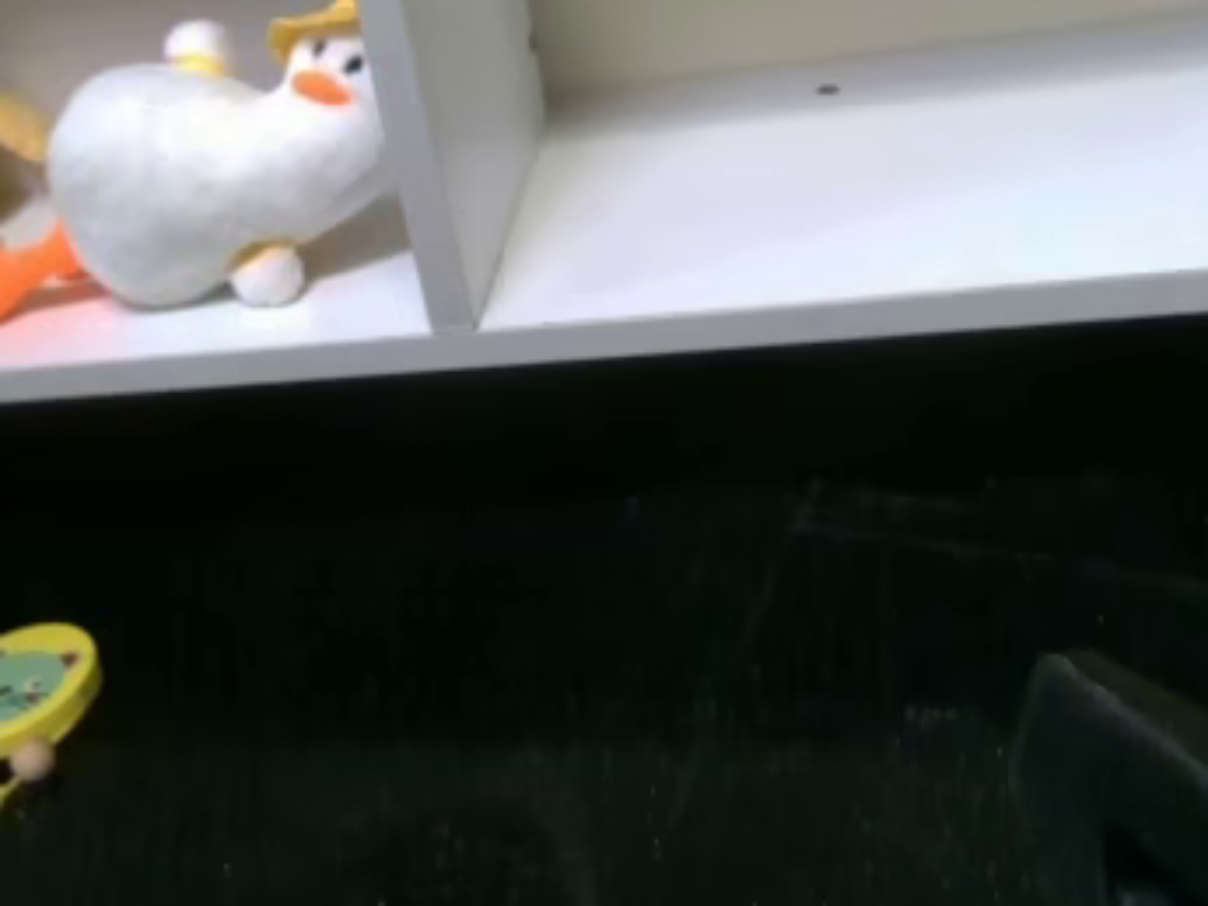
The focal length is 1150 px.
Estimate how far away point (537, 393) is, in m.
0.445
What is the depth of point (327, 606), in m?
0.364
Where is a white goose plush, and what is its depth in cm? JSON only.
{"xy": [211, 169], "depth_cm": 34.0}
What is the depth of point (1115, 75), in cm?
40.8
